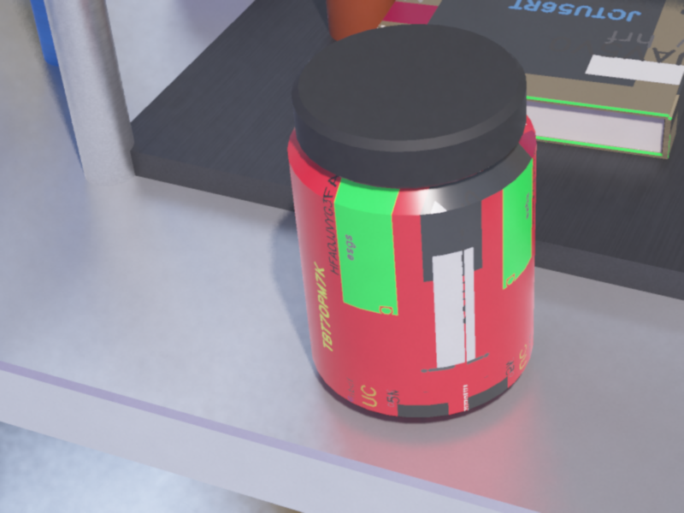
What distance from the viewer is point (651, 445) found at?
396mm

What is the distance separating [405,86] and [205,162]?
0.153 meters

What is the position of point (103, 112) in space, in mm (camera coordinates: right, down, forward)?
(-86, -52, 498)

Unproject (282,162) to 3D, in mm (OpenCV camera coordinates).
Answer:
(-22, -34, 502)

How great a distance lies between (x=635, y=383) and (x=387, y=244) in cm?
10.1

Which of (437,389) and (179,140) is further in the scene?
(179,140)

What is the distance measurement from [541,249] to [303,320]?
0.082 m

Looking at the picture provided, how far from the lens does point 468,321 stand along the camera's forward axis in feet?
1.257

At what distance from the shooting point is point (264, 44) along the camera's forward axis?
56.9 cm

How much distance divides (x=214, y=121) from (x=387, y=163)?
0.615ft

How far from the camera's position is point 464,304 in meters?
0.379

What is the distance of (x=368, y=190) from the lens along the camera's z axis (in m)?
0.360

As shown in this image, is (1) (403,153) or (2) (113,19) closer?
(1) (403,153)

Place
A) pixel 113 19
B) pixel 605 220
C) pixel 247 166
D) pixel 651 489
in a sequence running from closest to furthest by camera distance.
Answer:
pixel 651 489 → pixel 605 220 → pixel 247 166 → pixel 113 19

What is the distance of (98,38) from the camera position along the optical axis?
0.482 meters

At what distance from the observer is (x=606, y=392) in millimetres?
414

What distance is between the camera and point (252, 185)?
1.633ft

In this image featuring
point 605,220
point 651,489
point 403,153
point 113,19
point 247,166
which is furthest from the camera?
point 113,19

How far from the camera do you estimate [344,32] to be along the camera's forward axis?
56.2cm

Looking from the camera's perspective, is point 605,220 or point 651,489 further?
point 605,220

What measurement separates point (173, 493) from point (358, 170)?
3.085ft

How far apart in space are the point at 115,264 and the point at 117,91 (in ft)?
0.214

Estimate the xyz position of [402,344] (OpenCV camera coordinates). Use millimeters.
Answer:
(17, 24, 386)
